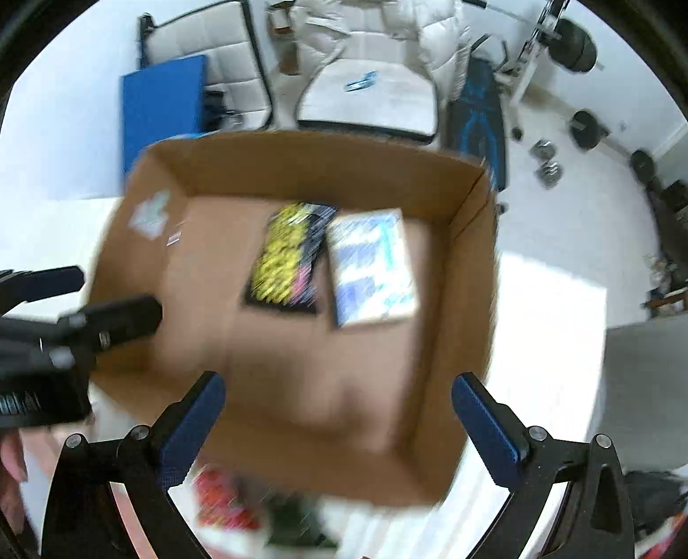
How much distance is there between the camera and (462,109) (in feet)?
3.719

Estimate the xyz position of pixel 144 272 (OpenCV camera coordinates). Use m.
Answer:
(-0.253, -0.012, 0.280)

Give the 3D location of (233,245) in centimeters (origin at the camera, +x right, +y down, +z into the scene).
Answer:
(-13.6, -4.4, 31.8)

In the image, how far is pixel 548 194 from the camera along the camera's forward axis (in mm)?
1138

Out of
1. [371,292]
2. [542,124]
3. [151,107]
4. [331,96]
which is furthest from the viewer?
[542,124]

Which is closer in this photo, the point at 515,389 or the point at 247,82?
the point at 515,389

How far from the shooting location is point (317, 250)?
0.301 metres

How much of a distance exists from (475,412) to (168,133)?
924 millimetres

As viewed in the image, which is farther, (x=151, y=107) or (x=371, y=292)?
(x=151, y=107)

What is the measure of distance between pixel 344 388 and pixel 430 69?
1091 millimetres

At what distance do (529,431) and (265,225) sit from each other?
0.324 metres

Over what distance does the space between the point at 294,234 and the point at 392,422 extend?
23.7cm

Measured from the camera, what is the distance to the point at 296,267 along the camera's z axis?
297 millimetres

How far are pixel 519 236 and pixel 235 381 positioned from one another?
4.217 ft

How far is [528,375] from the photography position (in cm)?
28.5

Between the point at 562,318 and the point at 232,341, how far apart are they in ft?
1.452

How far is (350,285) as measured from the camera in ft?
0.885

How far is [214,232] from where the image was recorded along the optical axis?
1.065ft

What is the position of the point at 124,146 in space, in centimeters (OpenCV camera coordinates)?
(-73.0, -46.3, 61.7)

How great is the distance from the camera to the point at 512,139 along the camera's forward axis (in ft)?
4.041

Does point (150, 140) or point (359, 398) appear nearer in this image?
point (359, 398)

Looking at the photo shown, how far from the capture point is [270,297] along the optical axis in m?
0.291

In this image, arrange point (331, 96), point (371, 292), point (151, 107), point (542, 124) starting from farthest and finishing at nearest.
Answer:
point (542, 124) → point (331, 96) → point (151, 107) → point (371, 292)
